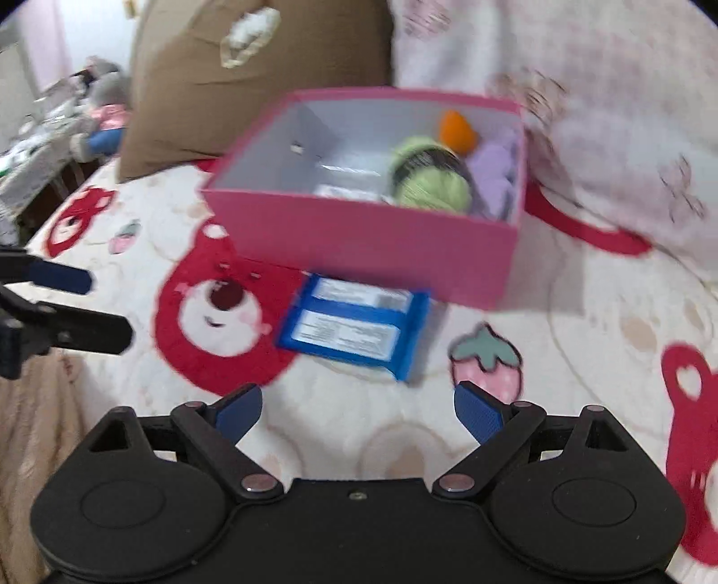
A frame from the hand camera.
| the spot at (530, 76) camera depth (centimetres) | 27.0 |
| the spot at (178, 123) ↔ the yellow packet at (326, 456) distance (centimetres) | Not found |
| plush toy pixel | (103, 117) |
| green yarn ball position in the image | (431, 180) |
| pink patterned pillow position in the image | (606, 112) |
